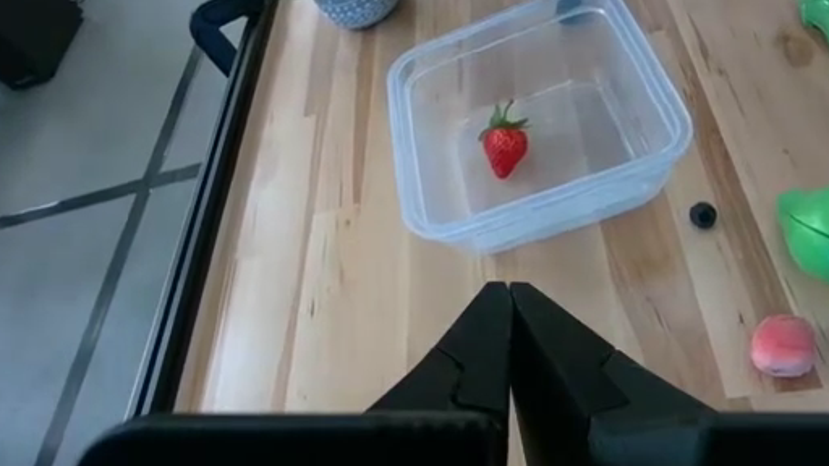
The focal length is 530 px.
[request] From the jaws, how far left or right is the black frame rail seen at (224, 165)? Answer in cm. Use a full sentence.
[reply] Seen from the wrist camera, the black frame rail seen at (224, 165) is offset from the fingertips by 23.8 cm to the left.
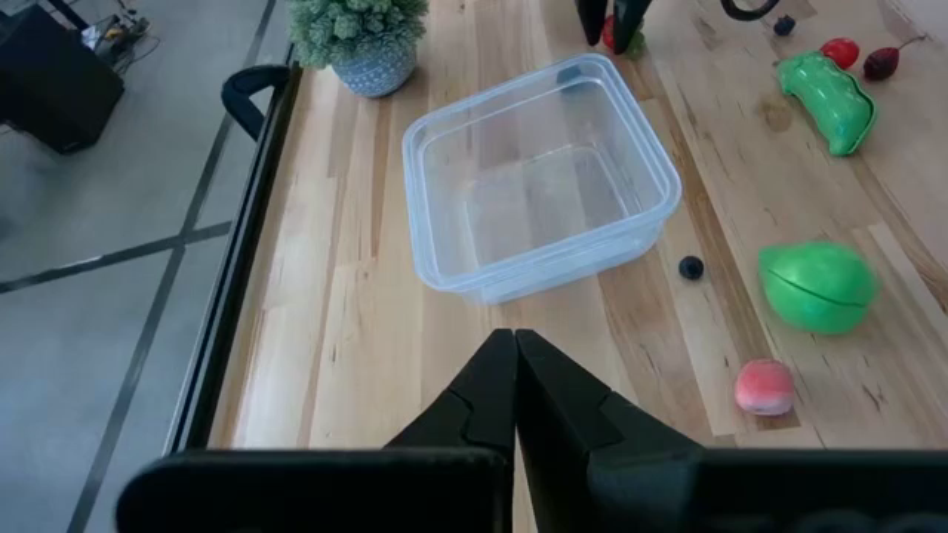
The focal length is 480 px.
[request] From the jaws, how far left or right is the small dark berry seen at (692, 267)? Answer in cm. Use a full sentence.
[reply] Seen from the wrist camera, the small dark berry seen at (692, 267) is offset from the fingertips by 12.7 cm to the right.
